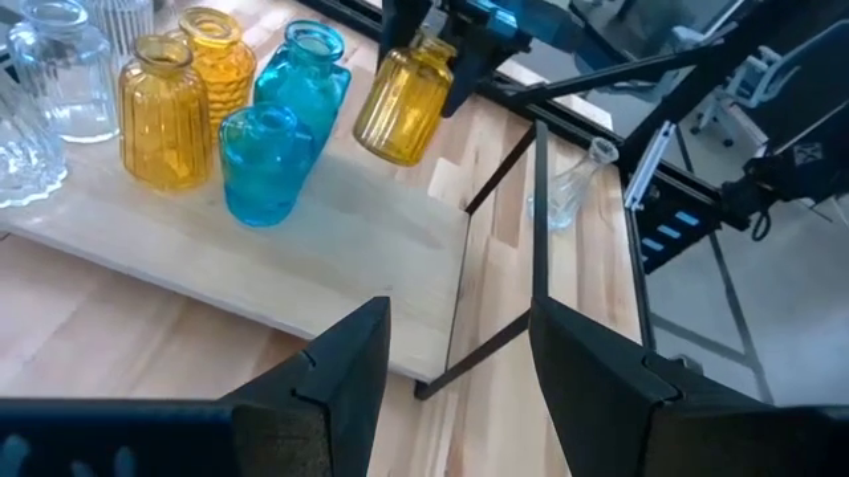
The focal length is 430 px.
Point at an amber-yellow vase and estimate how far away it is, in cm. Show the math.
Position in the image: (395, 125)
Endpoints: (382, 156), (435, 38)
Span in pixels = √((435 - 382)² + (156 - 38)²) = 129 px
Actual span ≈ 9.6 cm
Distance from the camera = focal length · actual span / span in pixels = 430 · 9.6 / 129 = 32.0 cm
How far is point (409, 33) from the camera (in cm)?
32.8
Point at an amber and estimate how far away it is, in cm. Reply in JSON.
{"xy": [226, 60], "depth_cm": 34.0}
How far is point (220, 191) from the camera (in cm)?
37.0
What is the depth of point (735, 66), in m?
0.617
